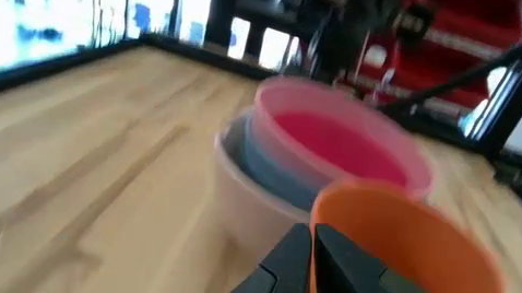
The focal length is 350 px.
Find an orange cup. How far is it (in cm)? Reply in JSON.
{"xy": [399, 230], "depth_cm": 17.4}
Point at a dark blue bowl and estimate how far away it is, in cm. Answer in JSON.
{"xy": [263, 168], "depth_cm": 23.4}
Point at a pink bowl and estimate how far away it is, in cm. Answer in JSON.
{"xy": [329, 138], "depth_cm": 33.4}
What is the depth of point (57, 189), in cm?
30.0
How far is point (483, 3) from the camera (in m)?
1.978
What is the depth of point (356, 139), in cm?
33.1
